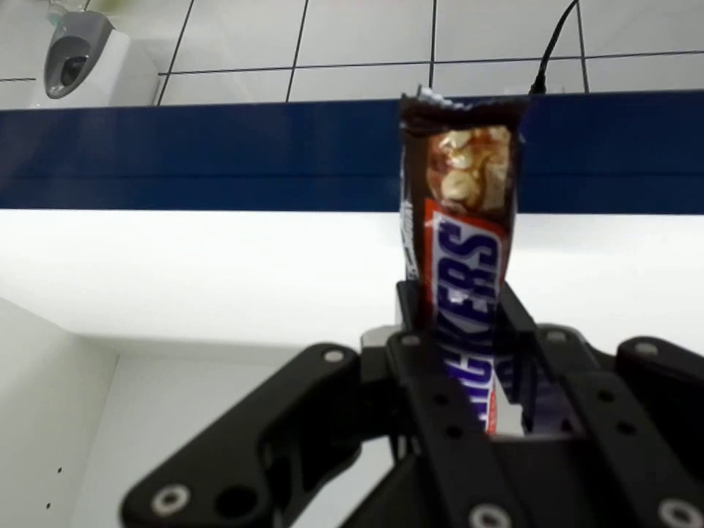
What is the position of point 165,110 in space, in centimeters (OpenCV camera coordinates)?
(-11.0, -9.1, 31.6)

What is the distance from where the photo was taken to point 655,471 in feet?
0.25

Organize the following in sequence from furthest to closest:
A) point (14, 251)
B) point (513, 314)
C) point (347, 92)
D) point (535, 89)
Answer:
point (347, 92) → point (535, 89) → point (14, 251) → point (513, 314)

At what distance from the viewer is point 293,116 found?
297 mm

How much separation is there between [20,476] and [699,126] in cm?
57.2

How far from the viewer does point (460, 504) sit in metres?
0.07

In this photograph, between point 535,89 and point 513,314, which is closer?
point 513,314

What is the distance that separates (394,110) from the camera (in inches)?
11.25

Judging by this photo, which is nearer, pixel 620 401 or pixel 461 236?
pixel 620 401

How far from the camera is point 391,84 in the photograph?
745 mm

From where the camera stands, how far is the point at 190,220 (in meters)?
0.29

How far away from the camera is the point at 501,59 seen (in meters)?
0.73

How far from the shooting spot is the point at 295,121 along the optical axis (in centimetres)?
29.5

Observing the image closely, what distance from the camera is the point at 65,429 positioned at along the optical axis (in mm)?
530

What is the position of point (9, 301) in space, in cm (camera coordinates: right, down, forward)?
(-29.0, 3.2, 45.7)

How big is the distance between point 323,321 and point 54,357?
279mm

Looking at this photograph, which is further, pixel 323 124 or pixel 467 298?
pixel 323 124

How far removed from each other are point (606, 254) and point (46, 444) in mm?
510

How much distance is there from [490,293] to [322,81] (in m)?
0.68

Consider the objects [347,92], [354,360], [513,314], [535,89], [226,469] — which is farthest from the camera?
[347,92]

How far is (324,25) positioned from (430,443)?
83.0 centimetres

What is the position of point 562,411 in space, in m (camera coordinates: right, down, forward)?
(0.040, 0.028, 0.101)

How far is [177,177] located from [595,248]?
0.735ft
